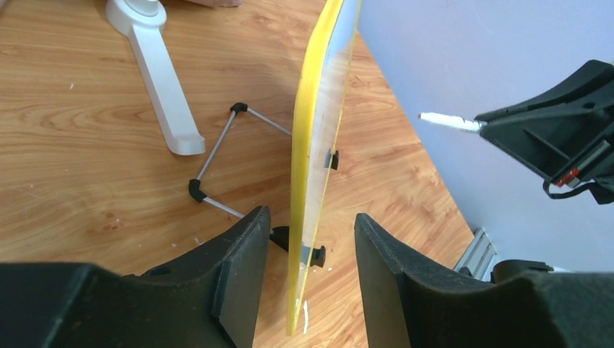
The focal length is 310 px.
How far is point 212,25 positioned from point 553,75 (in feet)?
2.196

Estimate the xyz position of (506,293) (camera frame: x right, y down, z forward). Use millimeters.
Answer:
(23, 14, 37)

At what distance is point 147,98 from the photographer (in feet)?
1.085

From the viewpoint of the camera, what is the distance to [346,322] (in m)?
0.375

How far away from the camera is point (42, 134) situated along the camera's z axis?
254mm

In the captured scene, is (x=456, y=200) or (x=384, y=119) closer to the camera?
(x=384, y=119)

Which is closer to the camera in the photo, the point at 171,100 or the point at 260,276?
the point at 260,276

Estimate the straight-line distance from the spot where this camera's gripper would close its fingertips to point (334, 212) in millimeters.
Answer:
302

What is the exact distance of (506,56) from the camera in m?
0.681

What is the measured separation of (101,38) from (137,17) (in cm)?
4.4

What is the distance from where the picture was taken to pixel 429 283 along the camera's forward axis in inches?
2.52

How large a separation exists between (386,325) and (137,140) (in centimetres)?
30.3

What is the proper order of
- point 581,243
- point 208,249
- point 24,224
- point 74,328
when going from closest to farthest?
point 74,328, point 208,249, point 24,224, point 581,243

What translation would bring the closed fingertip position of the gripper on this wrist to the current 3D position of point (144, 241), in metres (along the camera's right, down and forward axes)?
(-0.145, 0.037, 0.120)

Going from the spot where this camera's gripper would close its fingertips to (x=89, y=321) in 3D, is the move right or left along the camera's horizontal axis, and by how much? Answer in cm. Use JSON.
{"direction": "left", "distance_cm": 2.5}

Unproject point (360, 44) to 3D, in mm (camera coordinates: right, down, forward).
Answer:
(122, -335, 788)

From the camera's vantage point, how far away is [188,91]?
371mm

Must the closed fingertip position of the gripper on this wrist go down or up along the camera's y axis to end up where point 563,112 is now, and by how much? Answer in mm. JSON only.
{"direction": "up", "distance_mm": 71}

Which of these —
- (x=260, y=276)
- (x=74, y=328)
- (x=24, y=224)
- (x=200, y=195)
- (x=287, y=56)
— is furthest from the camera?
(x=287, y=56)

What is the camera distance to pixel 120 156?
0.287 metres

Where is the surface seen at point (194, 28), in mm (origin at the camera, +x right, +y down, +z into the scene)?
(-161, -202, 423)

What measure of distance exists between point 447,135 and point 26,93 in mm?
789

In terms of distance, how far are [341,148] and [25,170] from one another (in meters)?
0.400

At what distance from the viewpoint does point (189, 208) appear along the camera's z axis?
12.17 inches

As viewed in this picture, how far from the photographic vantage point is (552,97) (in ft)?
0.881

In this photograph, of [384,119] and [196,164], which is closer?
[196,164]

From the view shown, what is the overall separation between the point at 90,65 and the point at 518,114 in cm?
39.9
